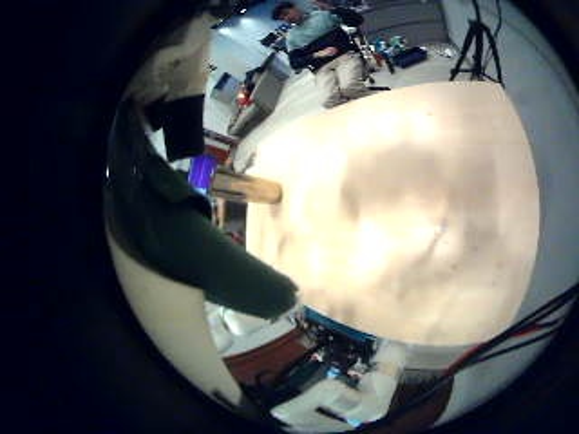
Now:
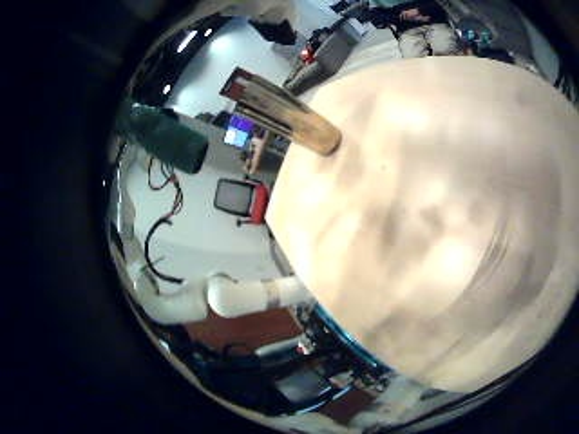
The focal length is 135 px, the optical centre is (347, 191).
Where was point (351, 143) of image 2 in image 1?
[289, 192]
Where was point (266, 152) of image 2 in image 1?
[227, 203]
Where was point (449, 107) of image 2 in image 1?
[336, 155]
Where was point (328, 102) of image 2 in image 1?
[267, 160]
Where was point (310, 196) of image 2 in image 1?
[274, 234]
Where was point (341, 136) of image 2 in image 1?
[281, 188]
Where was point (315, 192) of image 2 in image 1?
[277, 230]
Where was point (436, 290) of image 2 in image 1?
[354, 265]
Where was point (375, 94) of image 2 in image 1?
[296, 153]
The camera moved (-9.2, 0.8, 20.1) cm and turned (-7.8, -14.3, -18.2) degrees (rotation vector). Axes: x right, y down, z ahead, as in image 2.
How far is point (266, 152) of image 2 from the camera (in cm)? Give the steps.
Same point in image 1: (227, 203)
Lens distortion: too large to triangulate
Estimated depth ≈ 201.4 cm
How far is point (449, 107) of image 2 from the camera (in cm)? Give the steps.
Same point in image 1: (336, 155)
Lens distortion: too large to triangulate
Estimated depth ≈ 20.4 cm
